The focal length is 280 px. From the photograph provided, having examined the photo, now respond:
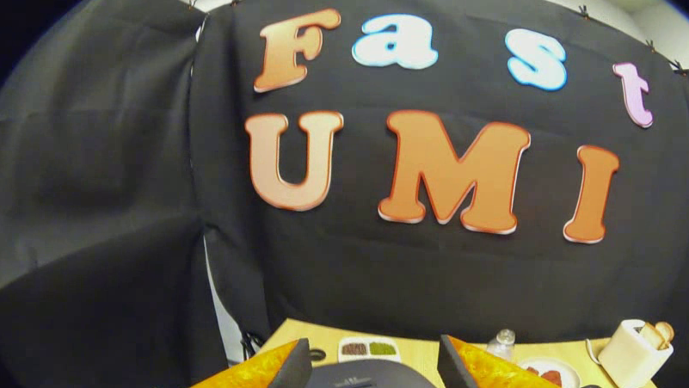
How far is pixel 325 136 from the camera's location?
71.1 centimetres

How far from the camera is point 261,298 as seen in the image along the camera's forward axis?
0.98m

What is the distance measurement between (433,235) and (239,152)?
25.89 inches

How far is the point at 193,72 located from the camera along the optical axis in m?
0.80

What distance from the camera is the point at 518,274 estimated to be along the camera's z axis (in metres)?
0.60

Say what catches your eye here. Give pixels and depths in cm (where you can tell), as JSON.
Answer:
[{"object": "divided dish", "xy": [368, 348], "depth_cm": 60.5}, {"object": "white toaster", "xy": [631, 355]}, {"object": "clear bottle", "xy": [501, 342]}]

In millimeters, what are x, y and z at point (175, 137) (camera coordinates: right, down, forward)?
(-558, -231, 773)

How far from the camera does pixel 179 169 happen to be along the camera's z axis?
79.0 centimetres

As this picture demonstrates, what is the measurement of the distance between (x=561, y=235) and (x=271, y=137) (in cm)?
87.0

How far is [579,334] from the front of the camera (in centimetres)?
53.9

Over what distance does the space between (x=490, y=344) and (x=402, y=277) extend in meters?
0.33

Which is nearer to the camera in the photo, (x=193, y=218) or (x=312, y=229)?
(x=312, y=229)

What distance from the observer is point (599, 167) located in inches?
20.00

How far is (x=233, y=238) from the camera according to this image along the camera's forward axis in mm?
927

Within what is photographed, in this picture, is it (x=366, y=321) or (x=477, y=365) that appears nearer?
(x=477, y=365)

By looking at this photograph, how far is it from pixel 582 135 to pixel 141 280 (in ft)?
4.27

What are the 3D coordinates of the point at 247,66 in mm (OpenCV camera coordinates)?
(-315, -470, 756)

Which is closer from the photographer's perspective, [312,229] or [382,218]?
[382,218]
